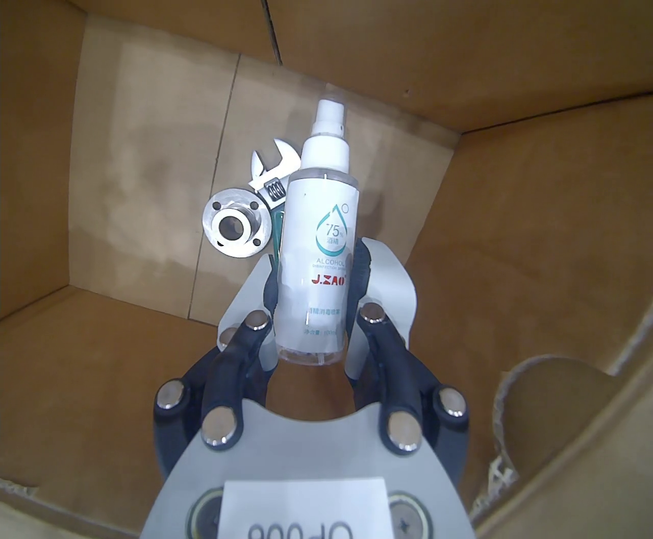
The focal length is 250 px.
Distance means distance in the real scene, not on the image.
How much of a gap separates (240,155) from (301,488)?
0.196m

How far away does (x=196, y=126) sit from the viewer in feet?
0.583

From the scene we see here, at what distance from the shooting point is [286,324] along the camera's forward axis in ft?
0.373

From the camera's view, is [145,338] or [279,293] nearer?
[279,293]

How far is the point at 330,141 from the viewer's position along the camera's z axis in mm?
116

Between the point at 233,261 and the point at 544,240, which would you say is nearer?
the point at 544,240

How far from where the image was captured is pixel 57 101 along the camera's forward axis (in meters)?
0.152

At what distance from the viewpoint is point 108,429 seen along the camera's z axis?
0.132 m

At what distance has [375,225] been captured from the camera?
0.672ft

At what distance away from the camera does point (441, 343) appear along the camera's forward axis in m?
0.160

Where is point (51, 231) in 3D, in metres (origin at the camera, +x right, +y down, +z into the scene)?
(-0.211, -0.022, 0.182)

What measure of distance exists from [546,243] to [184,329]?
26.7cm

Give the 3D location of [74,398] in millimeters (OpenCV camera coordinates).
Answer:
(-147, 84, 137)

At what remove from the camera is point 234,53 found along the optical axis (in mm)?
161

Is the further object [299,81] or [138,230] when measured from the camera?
[138,230]

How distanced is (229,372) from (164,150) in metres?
0.186

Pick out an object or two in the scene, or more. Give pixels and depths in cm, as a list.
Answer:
- metal flange (235, 224): 20.0 cm
- spray bottle (319, 224): 11.2 cm
- wrench (270, 171): 18.7 cm

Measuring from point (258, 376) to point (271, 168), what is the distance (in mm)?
155
